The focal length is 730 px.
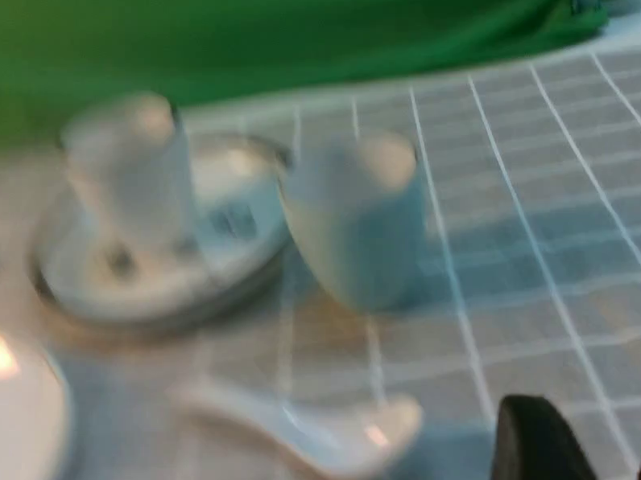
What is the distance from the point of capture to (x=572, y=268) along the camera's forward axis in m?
0.39

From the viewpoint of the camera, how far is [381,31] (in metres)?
0.64

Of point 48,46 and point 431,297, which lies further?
point 48,46

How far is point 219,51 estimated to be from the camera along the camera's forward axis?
25.61 inches

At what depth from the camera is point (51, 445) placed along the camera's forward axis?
1.152ft

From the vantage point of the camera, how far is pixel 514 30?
0.63 metres

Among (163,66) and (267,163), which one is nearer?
(267,163)

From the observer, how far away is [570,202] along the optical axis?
17.27 inches

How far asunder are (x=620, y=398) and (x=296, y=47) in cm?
43.5

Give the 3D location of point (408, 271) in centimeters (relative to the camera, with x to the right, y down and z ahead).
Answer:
(4.7, 1.7, 38.5)

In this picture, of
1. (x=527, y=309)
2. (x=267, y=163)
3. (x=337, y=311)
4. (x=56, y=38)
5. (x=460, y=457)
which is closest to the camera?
(x=460, y=457)

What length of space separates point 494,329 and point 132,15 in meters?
0.44

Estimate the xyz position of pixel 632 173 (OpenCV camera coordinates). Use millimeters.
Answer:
(192, -41, 450)

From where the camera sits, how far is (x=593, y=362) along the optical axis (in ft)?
1.09

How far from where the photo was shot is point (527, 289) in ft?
1.26

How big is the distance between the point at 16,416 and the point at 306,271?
0.573ft

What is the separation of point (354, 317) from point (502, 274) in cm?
8.5

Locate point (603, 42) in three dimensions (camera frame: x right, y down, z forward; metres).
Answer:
(0.236, -0.165, 0.612)

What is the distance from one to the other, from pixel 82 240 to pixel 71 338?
0.09 m

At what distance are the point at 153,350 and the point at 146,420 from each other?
5.2 centimetres

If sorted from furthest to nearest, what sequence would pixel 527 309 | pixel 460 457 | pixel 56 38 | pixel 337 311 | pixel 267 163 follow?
pixel 56 38, pixel 267 163, pixel 337 311, pixel 527 309, pixel 460 457

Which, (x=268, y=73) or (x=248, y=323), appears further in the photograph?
(x=268, y=73)

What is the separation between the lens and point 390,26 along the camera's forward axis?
2.076ft
